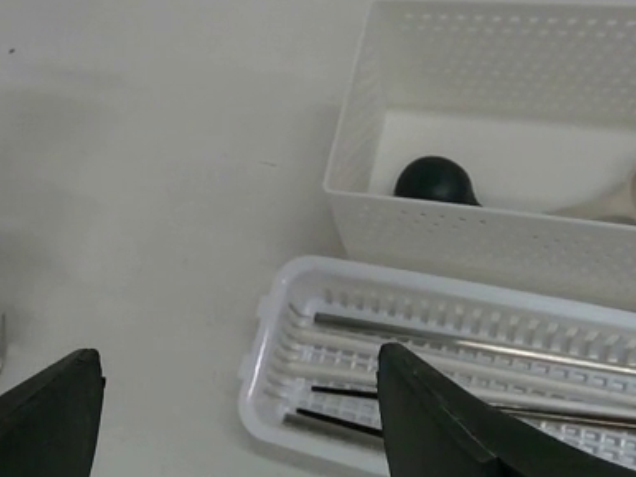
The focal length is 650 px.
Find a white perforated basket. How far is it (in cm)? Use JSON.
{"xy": [549, 99], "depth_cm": 38.6}
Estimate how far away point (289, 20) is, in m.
0.49
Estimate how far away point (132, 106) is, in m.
0.49
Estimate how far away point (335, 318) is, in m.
0.38
